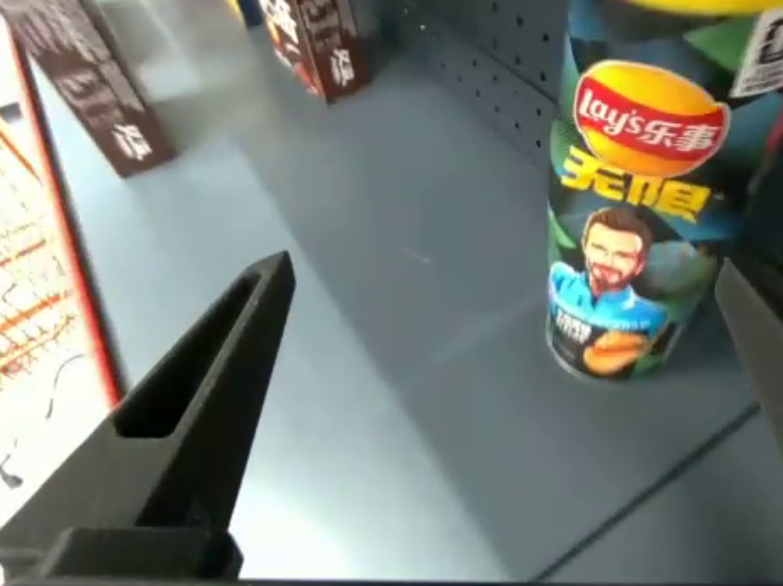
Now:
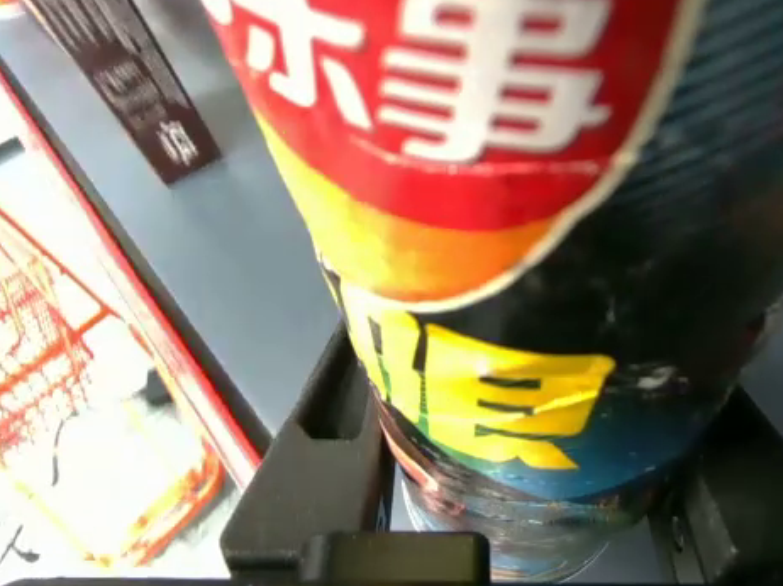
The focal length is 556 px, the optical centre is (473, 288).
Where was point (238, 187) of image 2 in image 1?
[190, 185]
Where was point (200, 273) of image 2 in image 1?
[138, 261]
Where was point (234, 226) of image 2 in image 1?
[179, 221]
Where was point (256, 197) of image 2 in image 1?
[204, 197]
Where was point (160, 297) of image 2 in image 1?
[97, 278]
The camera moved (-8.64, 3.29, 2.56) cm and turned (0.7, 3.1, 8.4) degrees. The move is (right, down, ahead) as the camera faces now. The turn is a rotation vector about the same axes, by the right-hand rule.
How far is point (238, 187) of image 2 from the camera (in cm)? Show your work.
Match in image 1: (190, 185)
Lens distortion: small
Without the rotation = (190, 185) rotated by (-0.7, -3.1, -8.4) degrees = (140, 235)
Shift in x = 140 − 238 = -98 px
Pixels from centre = 140 − 473 = -333 px
Depth = (focal length × move right − pixels from centre × move ahead) ÷ shift = (556 × (-8.64) − (-333) × 2.56) ÷ (-98) = (-4803.84 − (-852.48)) ÷ (-98) = -3951.36 ÷ (-98) = 40.3 cm
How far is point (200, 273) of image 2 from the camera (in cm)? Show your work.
Match in image 1: (138, 261)
Lens distortion: small
Without the rotation = (138, 261) rotated by (-0.7, -3.1, -8.4) degrees = (96, 320)
Shift in x = 96 − 200 = -104 px
Pixels from centre = 96 − 473 = -377 px
Depth = (focal length × move right − pixels from centre × move ahead) ÷ shift = (556 × (-8.64) − (-377) × 2.56) ÷ (-104) = (-4803.84 − (-965.12)) ÷ (-104) = -3838.72 ÷ (-104) = 36.9 cm
